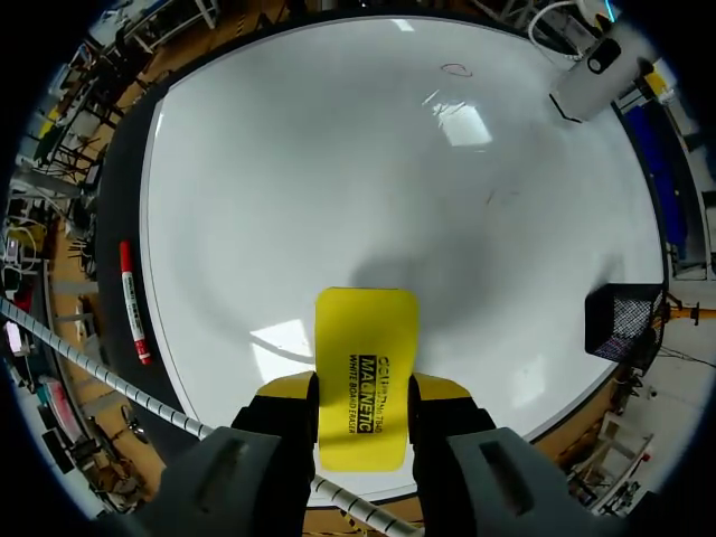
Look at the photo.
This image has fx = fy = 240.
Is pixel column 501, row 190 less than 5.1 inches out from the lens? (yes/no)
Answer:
no
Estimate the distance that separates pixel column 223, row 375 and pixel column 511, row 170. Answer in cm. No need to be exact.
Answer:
About 32 centimeters.
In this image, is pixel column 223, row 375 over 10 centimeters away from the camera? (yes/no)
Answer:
yes
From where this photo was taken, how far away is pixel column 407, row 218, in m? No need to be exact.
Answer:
It's 0.17 meters away.
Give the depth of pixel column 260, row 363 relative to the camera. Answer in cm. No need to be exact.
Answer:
Around 17 centimeters.
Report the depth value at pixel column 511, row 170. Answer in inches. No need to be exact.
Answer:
About 7 inches from the camera.
